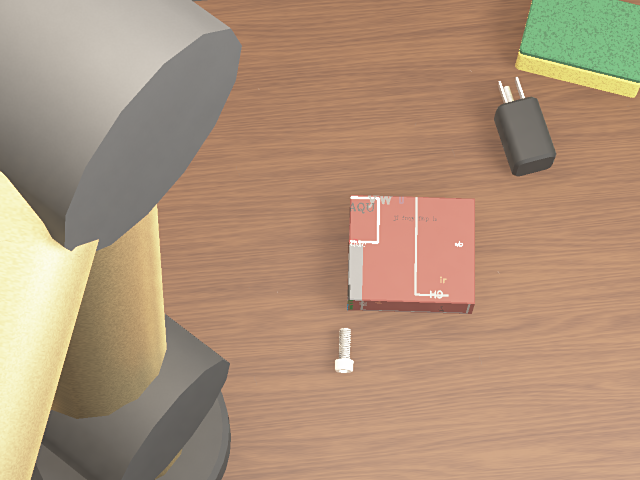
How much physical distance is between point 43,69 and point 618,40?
69.3cm

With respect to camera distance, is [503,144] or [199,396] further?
[503,144]

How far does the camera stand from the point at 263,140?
1.191 meters

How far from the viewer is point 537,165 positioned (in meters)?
1.168

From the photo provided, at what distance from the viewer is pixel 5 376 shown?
1.961 ft

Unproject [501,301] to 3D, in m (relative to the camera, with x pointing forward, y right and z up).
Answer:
(1.152, 0.126, -0.043)

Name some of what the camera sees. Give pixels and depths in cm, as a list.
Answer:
- bolt (344, 352): 113.0 cm
- plug (523, 133): 116.2 cm

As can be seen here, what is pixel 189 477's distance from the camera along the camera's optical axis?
107.6cm

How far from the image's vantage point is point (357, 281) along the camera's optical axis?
1129mm

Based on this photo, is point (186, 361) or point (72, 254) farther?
point (186, 361)

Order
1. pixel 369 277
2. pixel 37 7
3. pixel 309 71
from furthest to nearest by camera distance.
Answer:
pixel 309 71, pixel 369 277, pixel 37 7

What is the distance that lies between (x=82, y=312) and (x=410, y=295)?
0.410 metres

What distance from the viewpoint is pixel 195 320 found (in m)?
1.147

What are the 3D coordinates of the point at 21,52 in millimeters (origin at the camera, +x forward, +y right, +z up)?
(568, -102, 64)

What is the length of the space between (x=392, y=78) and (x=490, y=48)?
0.076 metres

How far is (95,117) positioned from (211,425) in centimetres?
55.0

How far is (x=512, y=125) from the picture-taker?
1164 millimetres

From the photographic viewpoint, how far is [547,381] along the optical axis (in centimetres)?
113.3
